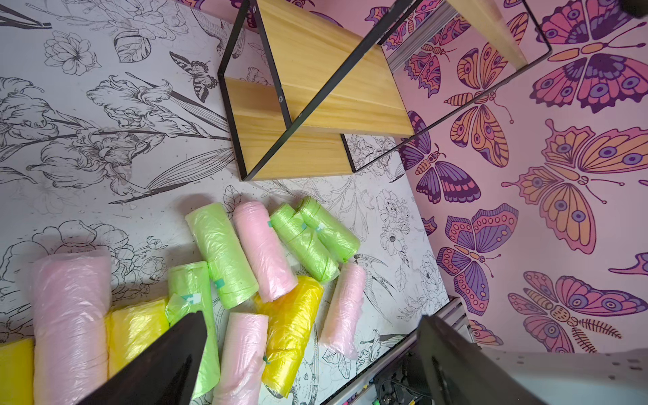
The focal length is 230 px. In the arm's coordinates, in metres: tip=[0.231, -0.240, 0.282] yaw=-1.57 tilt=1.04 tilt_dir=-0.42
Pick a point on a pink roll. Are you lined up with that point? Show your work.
Pink roll: at (257, 235)
Where the gripper would land if lowered vertically: (195, 318)
Error right in the picture ≈ 0.056 m
Error up in the picture ≈ 0.104 m
Picture right, in the arm's axes = (cos(yaw), sin(yaw)) = (cos(-1.57), sin(-1.57)) = (0.001, -1.000)
Picture up, in the arm's axes = (-sin(yaw), cos(yaw)) = (1.000, 0.001)
Move = error right · picture right + error up · picture up = 0.056 · (0.001, -1.000) + 0.104 · (1.000, 0.001) = (0.104, -0.056) m
Goal = tip + move = (0.231, -0.240) + (0.104, -0.056) = (0.335, -0.296) m
Distance to move = √(0.104² + (-0.056)²) = 0.118 m
Lined up (within 0.02 m)? 0.118 ≥ 0.02, so no
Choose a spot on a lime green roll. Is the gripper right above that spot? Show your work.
Lime green roll: at (336, 237)
Where the gripper would land if lowered vertically: (195, 318)
Error right in the picture ≈ 0.206 m
Error up in the picture ≈ 0.125 m
Picture right, in the arm's axes = (cos(yaw), sin(yaw)) = (cos(-1.57), sin(-1.57)) = (0.001, -1.000)
Picture up, in the arm's axes = (-sin(yaw), cos(yaw)) = (1.000, 0.001)
Move = error right · picture right + error up · picture up = 0.206 · (0.001, -1.000) + 0.125 · (1.000, 0.001) = (0.125, -0.206) m
Goal = tip + move = (0.231, -0.240) + (0.125, -0.206) = (0.356, -0.446) m
Distance to move = √(0.125² + (-0.206)²) = 0.241 m
Lined up (within 0.02 m)? 0.241 ≥ 0.02, so no
